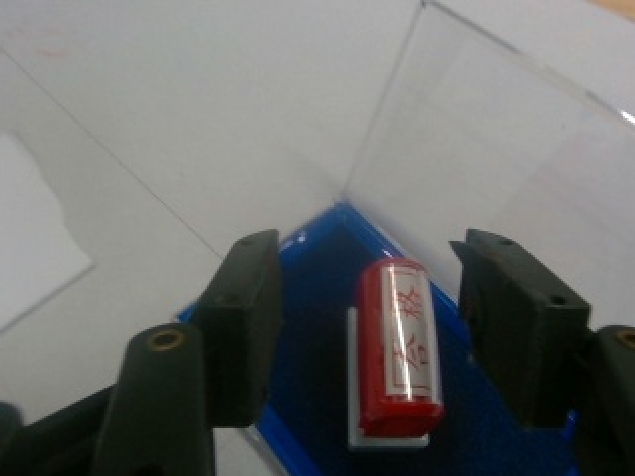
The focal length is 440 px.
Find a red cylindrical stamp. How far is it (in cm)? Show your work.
Pixel: (396, 336)
Opposite edges: (396, 259), (402, 436)
Span in pixels = sqrt((402 - 396)**2 + (436 - 259)**2) = 177 px
Real span ~ 5.1 cm
Distance = focal length * real span / span in pixels = 440 * 5.1 / 177 = 12.7 cm
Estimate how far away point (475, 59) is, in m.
0.266
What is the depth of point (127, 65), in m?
0.260
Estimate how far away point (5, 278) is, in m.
0.186
